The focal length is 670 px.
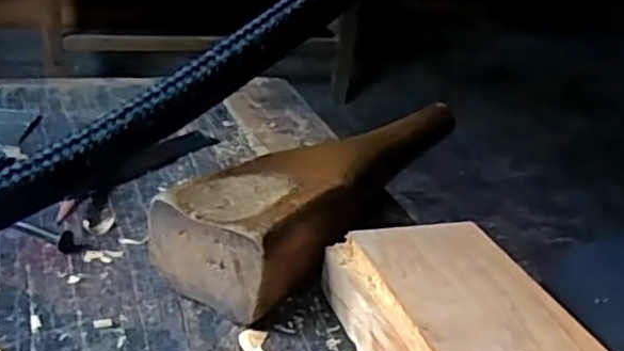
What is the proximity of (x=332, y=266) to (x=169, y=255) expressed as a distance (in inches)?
2.94

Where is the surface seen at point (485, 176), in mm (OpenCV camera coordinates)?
(426, 3, 1645)

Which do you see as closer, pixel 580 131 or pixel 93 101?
pixel 93 101

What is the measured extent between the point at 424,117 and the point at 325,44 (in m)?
1.44

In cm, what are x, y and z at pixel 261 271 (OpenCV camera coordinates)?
(-2.1, 4.0, 27.8)

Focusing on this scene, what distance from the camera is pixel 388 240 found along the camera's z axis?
314mm

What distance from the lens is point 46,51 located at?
1.56 metres

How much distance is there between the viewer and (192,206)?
11.67 inches

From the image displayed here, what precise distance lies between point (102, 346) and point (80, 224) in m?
0.10

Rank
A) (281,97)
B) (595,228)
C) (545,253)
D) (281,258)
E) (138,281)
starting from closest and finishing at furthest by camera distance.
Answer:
(281,258) → (138,281) → (281,97) → (545,253) → (595,228)

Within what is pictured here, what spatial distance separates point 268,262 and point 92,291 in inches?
3.57

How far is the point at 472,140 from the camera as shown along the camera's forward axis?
5.954 ft

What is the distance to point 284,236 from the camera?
0.949 feet

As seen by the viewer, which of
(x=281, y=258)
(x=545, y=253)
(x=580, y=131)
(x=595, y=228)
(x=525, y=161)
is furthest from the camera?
(x=580, y=131)

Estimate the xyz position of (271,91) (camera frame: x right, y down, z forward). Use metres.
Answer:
(-0.034, -0.071, 0.565)

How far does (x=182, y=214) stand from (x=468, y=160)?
144.8 cm

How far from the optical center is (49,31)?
5.071 ft

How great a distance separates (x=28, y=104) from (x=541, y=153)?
1.56m

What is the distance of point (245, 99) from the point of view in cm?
54.2

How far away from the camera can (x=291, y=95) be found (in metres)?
0.56

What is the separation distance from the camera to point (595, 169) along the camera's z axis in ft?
5.72

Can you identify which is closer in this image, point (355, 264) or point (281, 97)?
point (355, 264)

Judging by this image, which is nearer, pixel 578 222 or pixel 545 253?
pixel 545 253
